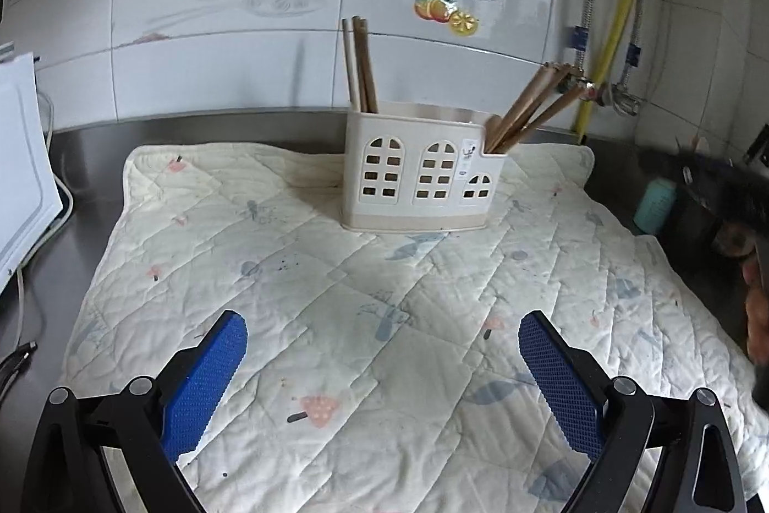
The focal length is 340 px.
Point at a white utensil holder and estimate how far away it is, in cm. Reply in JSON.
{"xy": [417, 170], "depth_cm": 37.2}
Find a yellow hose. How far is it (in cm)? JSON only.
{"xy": [579, 126], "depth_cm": 54.5}
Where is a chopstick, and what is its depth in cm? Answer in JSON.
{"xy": [576, 91], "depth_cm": 30.2}
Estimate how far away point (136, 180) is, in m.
0.383
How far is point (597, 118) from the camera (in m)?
0.553
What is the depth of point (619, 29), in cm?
41.1
